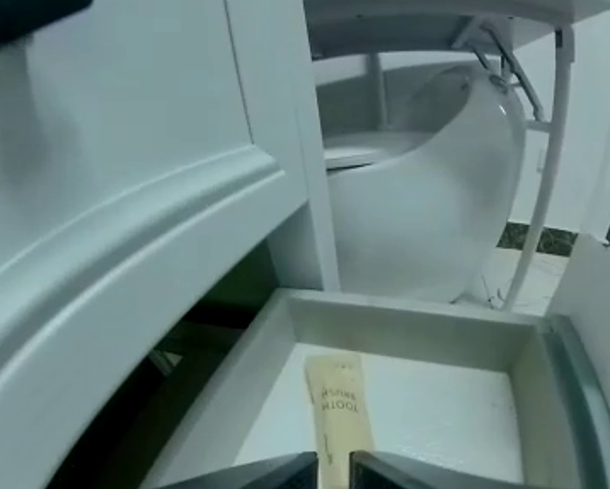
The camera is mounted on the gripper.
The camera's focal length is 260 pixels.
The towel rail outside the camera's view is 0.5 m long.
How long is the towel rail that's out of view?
0.5 m long
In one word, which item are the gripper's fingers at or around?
Toothbrush
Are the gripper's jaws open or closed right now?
They look slightly open, with a narrow gap between the tips.
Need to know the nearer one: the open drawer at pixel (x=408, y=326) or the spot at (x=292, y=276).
the open drawer at pixel (x=408, y=326)
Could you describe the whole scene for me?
A pale drawer is pulled open beneath a white cabinet front, and a beige paper packet with printed lettering lies inside it. Behind the drawer is a large, smooth, curved white fixture, with white bars and a ledge around it. A light floor with a dark marbled strip along the wall shows at the right.
